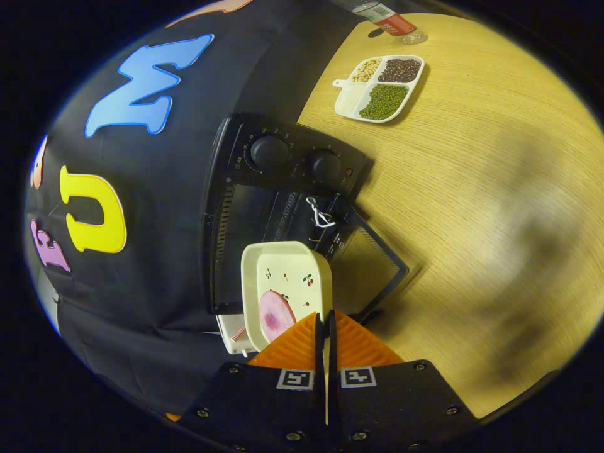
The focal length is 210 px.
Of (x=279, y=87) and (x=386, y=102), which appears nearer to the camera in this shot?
(x=386, y=102)

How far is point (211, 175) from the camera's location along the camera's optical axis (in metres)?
0.172

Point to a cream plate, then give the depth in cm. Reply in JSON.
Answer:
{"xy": [288, 277], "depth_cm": 18.1}

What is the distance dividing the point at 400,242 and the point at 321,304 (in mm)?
123

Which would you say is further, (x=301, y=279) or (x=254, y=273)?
(x=254, y=273)

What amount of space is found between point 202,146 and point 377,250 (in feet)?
1.445

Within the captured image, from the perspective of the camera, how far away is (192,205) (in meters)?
0.504

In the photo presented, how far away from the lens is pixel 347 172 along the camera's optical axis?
22.5 centimetres

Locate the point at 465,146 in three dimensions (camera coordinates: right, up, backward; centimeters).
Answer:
(15.0, 8.8, -12.7)

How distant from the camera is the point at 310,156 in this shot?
194 mm

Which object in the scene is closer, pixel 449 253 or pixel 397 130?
pixel 449 253

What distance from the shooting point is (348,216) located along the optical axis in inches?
8.73

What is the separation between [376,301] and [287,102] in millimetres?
480

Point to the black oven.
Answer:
(270, 189)

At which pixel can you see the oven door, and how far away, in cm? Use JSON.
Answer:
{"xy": [375, 261], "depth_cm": 18.3}

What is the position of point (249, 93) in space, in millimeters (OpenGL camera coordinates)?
(-128, 336, -348)

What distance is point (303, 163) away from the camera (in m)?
0.198

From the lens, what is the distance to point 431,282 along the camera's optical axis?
16.0 cm

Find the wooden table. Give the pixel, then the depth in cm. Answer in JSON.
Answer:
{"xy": [484, 207], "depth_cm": 11.8}

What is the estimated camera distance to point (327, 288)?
0.446ft

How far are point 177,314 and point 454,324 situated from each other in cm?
88.5
